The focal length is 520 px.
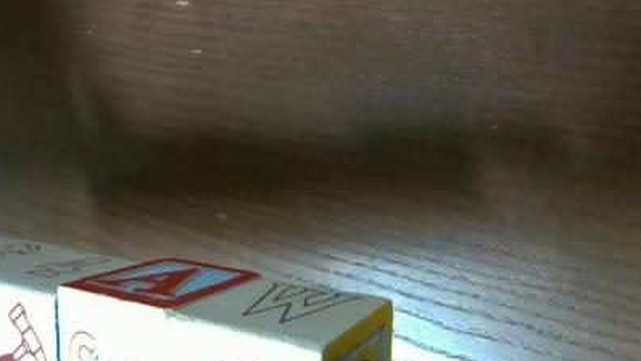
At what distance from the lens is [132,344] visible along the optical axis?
9.8cm

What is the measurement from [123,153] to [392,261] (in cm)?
11.2

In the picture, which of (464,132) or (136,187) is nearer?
(464,132)

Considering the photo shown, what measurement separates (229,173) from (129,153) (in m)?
0.044

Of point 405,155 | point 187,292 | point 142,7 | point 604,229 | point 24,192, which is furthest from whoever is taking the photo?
point 24,192

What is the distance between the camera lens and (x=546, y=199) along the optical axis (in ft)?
0.473

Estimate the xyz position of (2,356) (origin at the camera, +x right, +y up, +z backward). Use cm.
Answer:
(-6.8, -3.8, -11.6)

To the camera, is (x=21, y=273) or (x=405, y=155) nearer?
(x=21, y=273)

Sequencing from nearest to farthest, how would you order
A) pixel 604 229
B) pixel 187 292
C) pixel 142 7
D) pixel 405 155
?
pixel 187 292, pixel 604 229, pixel 405 155, pixel 142 7

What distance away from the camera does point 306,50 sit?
17.4cm

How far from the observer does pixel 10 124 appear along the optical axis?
231 mm

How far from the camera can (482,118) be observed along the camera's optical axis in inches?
5.95

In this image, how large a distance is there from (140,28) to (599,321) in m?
0.183

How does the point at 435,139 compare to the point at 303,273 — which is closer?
the point at 435,139

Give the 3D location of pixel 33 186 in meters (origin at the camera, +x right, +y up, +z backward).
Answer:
(-0.117, -0.003, -0.228)

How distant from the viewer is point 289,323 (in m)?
0.091

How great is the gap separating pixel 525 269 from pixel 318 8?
0.340 feet

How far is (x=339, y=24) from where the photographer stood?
169 millimetres

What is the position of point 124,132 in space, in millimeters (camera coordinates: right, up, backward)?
(-73, 17, -207)

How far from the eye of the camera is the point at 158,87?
199 mm

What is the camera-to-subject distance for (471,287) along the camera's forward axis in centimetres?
15.4

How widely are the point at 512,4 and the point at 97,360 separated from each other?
0.446ft

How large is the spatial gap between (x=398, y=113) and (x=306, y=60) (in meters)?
0.036
